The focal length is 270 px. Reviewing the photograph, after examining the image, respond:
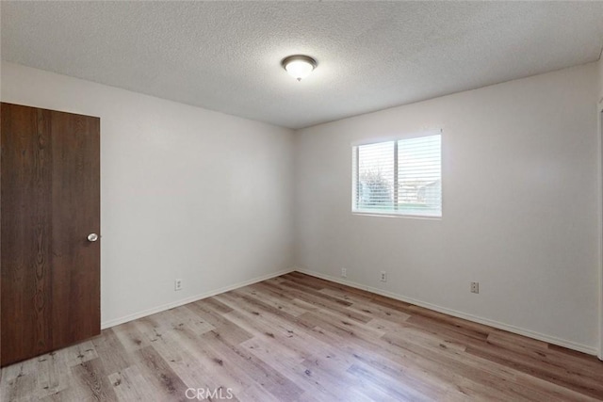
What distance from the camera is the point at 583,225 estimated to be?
2.37 meters

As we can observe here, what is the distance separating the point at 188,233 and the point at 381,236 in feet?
8.50

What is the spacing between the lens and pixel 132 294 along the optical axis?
300cm

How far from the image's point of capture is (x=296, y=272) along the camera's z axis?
4.80m

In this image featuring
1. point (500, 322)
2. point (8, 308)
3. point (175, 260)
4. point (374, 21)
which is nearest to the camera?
point (374, 21)

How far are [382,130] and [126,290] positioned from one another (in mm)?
3715

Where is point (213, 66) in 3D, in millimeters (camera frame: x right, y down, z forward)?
(-801, -1225, 2424)

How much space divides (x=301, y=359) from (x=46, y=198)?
2657 millimetres

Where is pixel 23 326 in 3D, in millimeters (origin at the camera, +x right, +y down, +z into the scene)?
(-2339, 1053, 2240)

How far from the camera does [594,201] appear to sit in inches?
91.8

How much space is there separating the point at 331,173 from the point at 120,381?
11.4 ft

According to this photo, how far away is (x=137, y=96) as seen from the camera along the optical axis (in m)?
3.04

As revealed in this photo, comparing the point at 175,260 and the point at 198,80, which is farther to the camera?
the point at 175,260

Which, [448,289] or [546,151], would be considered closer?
[546,151]

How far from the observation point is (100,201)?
9.01 feet

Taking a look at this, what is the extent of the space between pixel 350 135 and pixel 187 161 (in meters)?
2.36

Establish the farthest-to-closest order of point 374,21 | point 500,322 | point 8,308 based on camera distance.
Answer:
point 500,322
point 8,308
point 374,21

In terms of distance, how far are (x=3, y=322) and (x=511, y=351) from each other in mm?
4281

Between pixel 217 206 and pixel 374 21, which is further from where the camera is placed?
pixel 217 206

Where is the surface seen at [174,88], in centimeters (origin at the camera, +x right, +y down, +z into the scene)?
(-140, -124, 295)

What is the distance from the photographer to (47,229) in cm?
238

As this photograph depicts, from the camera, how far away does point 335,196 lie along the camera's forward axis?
426cm

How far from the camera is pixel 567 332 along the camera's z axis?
2.43m
